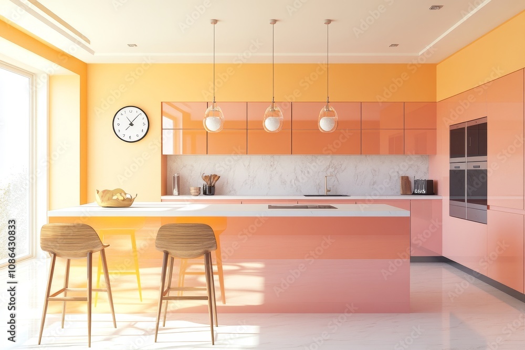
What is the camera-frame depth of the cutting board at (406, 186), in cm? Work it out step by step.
Edge pixels: (405, 175), (405, 194)
Actual size parallel to the image plane ≈ 28.4 cm
Size in the image = 194 - 175 = 19 px
Focal length ≈ 380 px
Distance from the camera = focal length × actual size / size in the image = 380 × 28.4 / 19 = 568.0 cm
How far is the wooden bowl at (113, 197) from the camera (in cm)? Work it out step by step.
Edge pixels: (95, 196), (136, 196)
Actual size parallel to the image plane ≈ 37.3 cm
Size in the image = 136 - 95 = 41 px
Distance from the camera = focal length × actual size / size in the image = 380 × 37.3 / 41 = 345.7 cm
